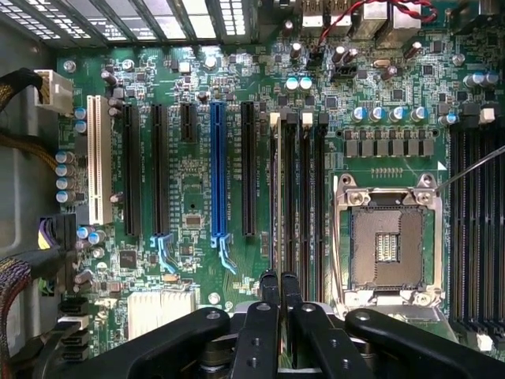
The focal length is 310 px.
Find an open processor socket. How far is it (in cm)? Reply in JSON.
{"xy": [387, 245], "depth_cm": 21.4}
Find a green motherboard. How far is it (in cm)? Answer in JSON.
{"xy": [189, 182], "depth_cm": 21.8}
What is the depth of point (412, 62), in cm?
21.2
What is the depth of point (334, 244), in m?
0.21
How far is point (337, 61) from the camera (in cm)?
21.1
